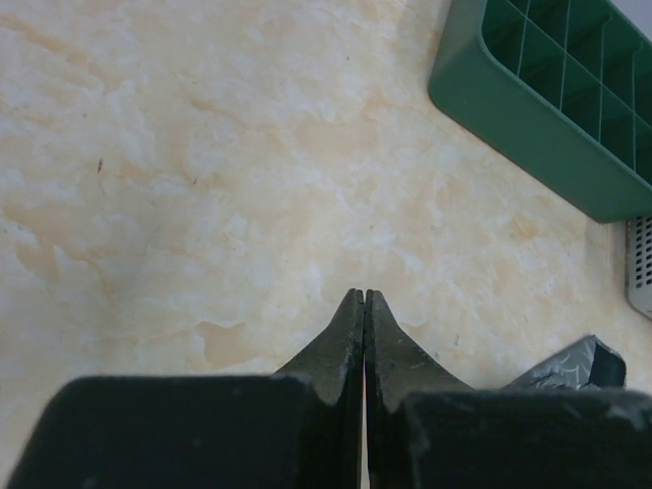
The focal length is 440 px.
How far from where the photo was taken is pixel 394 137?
0.394 meters

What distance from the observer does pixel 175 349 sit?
0.270 meters

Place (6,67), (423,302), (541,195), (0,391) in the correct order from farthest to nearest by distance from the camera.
(541,195) > (423,302) > (6,67) > (0,391)

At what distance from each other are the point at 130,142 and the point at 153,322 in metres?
0.117

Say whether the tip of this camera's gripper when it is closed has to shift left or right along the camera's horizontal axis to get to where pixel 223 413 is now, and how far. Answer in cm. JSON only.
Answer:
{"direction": "left", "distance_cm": 2.1}

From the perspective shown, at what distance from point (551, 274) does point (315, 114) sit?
28.8cm

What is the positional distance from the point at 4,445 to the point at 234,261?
0.149 meters

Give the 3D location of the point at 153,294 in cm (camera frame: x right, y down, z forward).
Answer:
(-10.3, 3.0, 27.3)

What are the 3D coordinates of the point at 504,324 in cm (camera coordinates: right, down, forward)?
(16.4, 7.3, 38.9)

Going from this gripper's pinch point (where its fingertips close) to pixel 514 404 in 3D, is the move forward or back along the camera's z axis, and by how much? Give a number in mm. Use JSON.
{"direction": "back", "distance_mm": 115}

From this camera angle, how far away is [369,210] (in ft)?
1.177

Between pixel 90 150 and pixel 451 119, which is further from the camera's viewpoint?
pixel 451 119

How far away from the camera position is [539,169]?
45.0 centimetres

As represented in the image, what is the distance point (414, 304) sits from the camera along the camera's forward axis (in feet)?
1.154

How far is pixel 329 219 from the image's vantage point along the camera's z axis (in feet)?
1.116

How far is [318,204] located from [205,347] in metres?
0.133

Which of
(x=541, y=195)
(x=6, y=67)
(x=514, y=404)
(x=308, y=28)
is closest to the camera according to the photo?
(x=514, y=404)

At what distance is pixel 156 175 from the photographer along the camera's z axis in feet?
0.965

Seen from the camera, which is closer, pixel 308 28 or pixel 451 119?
pixel 308 28

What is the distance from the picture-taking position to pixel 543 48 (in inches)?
17.37

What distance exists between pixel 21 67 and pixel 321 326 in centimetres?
24.6

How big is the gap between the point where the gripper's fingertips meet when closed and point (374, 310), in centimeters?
2.0

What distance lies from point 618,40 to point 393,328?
59.0 centimetres

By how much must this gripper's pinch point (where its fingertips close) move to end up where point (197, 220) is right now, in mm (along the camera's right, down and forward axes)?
(-97, -35, 148)

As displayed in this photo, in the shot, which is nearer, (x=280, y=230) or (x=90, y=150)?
(x=90, y=150)

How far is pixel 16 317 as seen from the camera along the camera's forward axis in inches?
9.55

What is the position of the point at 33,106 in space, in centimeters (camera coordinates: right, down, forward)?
(-17.3, -8.2, 27.5)
